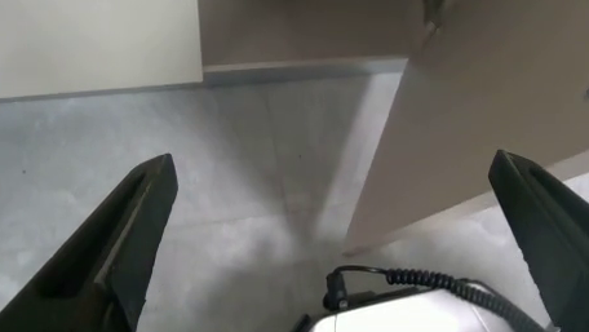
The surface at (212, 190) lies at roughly 78.4 cm from the camera.
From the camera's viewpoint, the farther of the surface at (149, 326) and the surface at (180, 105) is the surface at (180, 105).
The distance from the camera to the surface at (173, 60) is 66.1 cm.
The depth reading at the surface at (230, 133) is 82.3 cm.
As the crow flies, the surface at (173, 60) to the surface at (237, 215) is 29.0 cm.
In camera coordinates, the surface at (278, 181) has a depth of 81.3 cm.
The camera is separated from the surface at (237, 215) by 77.9 cm.
